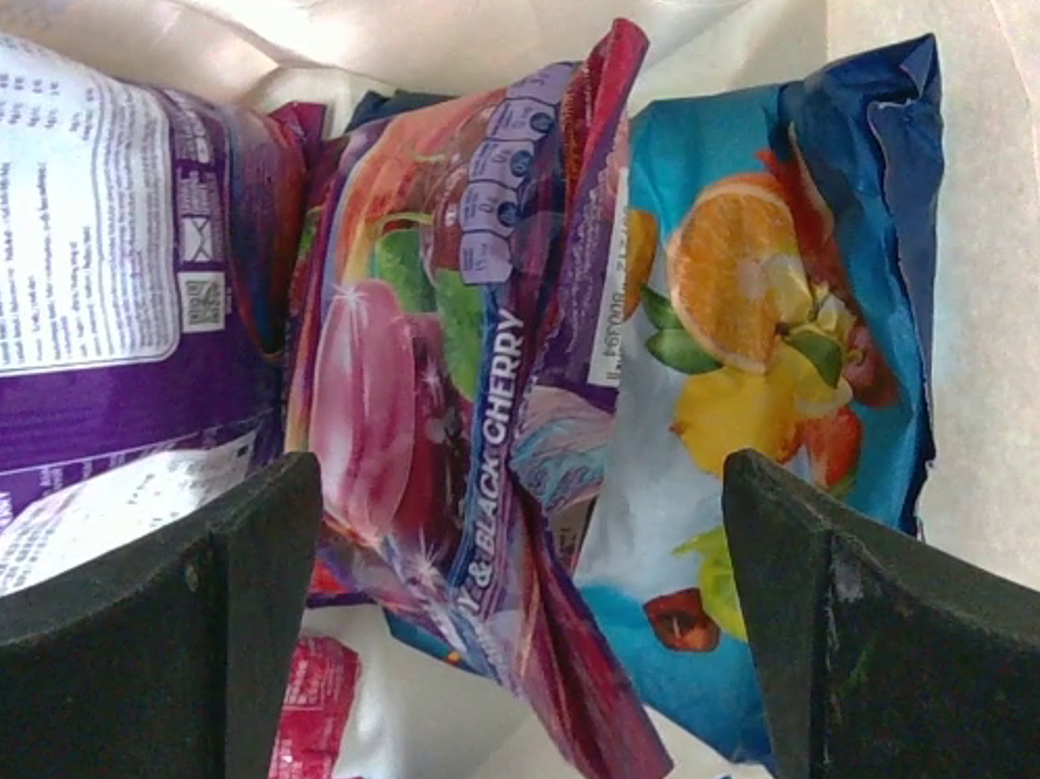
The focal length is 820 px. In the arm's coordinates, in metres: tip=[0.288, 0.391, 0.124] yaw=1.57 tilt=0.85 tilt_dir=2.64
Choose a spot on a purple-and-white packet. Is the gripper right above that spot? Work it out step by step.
Purple-and-white packet: at (71, 238)
Spot straight below the gripper: (522, 466)
Gap right in the image ≈ -0.069 m
Gap up in the image ≈ 0.042 m
Image right, in the arm's axes = (cos(yaw), sin(yaw)) = (cos(1.57), sin(1.57)) = (0.001, 1.000)
Image up, in the arm's axes = (-sin(yaw), cos(yaw)) = (-1.000, 0.001)
Move = gap right · image right + gap up · image up = -0.069 · (0.001, 1.000) + 0.042 · (-1.000, 0.001) = (-0.042, -0.069) m
New position = tip + move = (0.288, 0.391) + (-0.042, -0.069) = (0.246, 0.322) m
Length of the move = √((-0.042)² + (-0.069)²) = 0.081 m
Lined up (within 0.02 m)? 0.081 ≥ 0.02, so no
